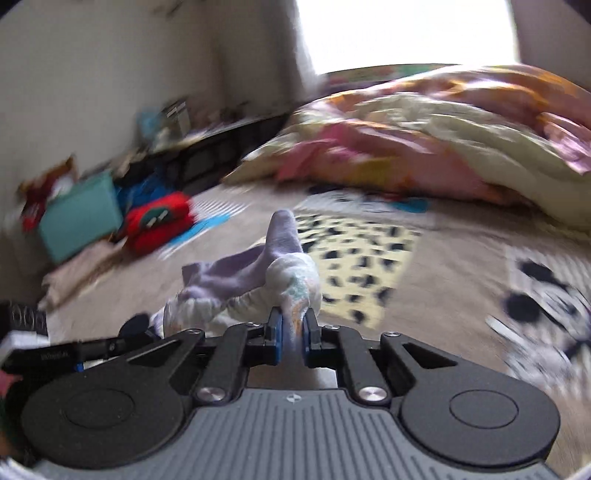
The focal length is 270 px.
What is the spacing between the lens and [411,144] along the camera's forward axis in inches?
23.15

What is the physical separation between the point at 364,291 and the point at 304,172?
0.547 meters

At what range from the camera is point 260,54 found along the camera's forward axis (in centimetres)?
166.2

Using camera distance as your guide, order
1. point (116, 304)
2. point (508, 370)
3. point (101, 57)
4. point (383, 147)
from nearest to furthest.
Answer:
1. point (508, 370)
2. point (116, 304)
3. point (383, 147)
4. point (101, 57)

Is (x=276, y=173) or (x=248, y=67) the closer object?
(x=276, y=173)

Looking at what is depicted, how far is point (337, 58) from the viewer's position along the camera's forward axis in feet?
4.655

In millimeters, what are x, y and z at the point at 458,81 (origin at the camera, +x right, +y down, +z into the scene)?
(529, -529, 626)

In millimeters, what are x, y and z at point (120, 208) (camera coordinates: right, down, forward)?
(-879, -207, 1225)

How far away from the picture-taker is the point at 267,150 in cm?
95.8

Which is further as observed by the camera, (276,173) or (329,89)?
(329,89)

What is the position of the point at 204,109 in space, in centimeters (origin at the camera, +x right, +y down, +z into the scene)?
(-67.5, -108.8, 188.7)

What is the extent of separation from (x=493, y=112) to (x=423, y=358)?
0.789 meters

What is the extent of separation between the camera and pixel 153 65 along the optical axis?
146.9 cm

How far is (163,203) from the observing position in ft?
2.181

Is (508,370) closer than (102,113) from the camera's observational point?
Yes

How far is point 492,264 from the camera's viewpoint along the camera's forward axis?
355 millimetres

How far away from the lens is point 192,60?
168.6cm

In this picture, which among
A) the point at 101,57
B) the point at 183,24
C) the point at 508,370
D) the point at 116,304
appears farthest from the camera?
the point at 183,24

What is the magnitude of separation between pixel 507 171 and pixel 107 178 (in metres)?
1.519

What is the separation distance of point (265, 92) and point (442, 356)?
7.022 ft

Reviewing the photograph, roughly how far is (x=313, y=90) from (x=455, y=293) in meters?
1.566

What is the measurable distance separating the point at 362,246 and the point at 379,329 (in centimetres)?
19.8

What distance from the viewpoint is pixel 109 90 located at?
128.6 cm
